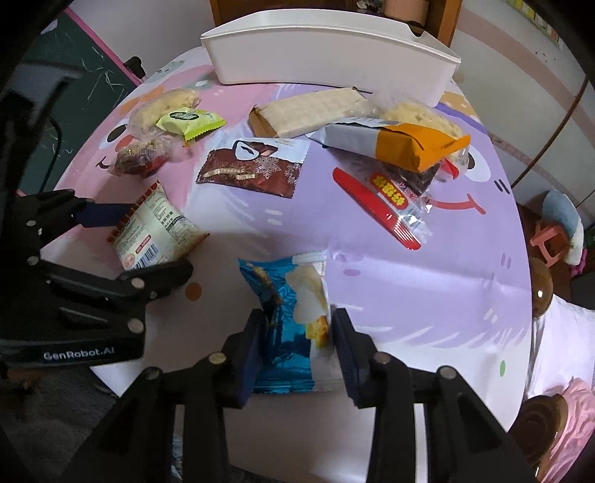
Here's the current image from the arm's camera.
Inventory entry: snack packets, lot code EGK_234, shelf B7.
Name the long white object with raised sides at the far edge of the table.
A white plastic bin.

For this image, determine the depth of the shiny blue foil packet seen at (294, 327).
97 millimetres

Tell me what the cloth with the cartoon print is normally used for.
It is normally used to cover and protect a tabletop.

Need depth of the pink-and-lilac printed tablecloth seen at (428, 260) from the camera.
138 millimetres

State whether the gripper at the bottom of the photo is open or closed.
The gripper is open, with its jaws apart on either side of a packet.

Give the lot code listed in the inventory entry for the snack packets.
The lot code is EGK_234.

